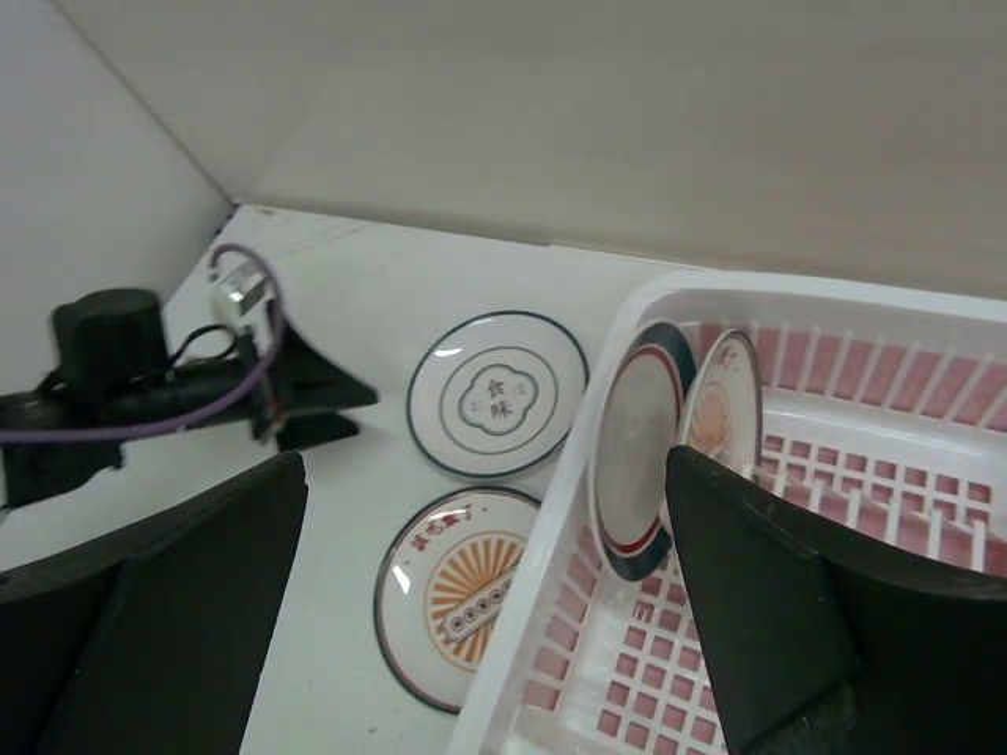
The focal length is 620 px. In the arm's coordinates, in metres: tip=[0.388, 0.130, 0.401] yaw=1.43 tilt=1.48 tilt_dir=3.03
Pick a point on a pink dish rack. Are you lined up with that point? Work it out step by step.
Pink dish rack: pixel (886, 378)
Where the gripper would land if it went straight down: (629, 689)
Error right in the image ≈ 0.208 m
Error up in the image ≈ 0.181 m
Image right, in the arm's axes = (cos(yaw), sin(yaw)) = (cos(1.43), sin(1.43)) = (0.140, 0.990)
Image up, in the arm's axes = (-sin(yaw), cos(yaw)) = (-0.990, 0.140)
Move = error right × image right + error up × image up = 0.208 × (0.140, 0.990) + 0.181 × (-0.990, 0.140) = (-0.150, 0.231) m
Target = tip + move = (0.388, 0.130) + (-0.150, 0.231) = (0.238, 0.361) m
Distance to move = √((-0.150)² + 0.231²) = 0.275 m
Lined up (within 0.02 m)? 0.275 ≥ 0.02, so no
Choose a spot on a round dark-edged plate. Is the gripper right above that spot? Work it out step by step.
Round dark-edged plate: pixel (641, 416)
Where the gripper would land if it went straight down: (629, 689)
Error right in the image ≈ 0.035 m
Error up in the image ≈ 0.158 m
Image right, in the arm's axes = (cos(yaw), sin(yaw)) = (cos(1.43), sin(1.43)) = (0.140, 0.990)
Image up, in the arm's axes = (-sin(yaw), cos(yaw)) = (-0.990, 0.140)
Move = error right × image right + error up × image up = 0.035 × (0.140, 0.990) + 0.158 × (-0.990, 0.140) = (-0.152, 0.057) m
Target = tip + move = (0.388, 0.130) + (-0.152, 0.057) = (0.236, 0.187) m
Distance to move = √((-0.152)² + 0.057²) = 0.162 m
Lined up (within 0.02 m)? 0.162 ≥ 0.02, so no
